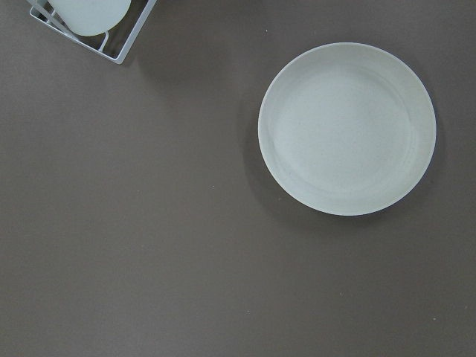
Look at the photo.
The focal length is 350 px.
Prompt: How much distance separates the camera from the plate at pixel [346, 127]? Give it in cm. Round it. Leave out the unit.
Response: 42

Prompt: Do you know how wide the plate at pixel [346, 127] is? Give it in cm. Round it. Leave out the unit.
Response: 21

